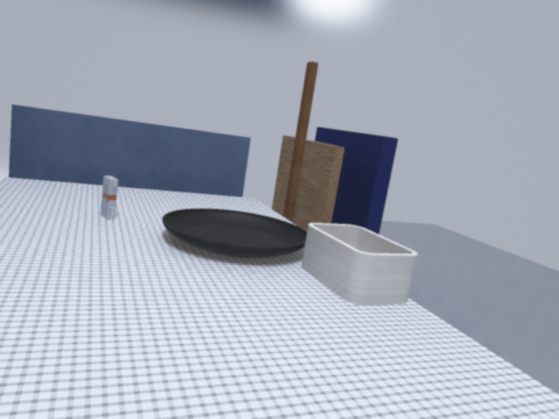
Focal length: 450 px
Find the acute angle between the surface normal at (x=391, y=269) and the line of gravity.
about 90°
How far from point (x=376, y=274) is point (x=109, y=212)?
about 41 centimetres
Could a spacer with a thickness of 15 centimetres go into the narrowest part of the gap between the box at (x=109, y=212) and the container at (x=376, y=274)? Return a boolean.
true
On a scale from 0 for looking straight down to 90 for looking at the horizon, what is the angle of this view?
about 79°
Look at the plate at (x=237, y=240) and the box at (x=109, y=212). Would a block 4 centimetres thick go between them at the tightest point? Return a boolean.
true
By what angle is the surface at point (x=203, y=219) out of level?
about 30°
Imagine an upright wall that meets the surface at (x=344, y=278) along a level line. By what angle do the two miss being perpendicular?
about 90°
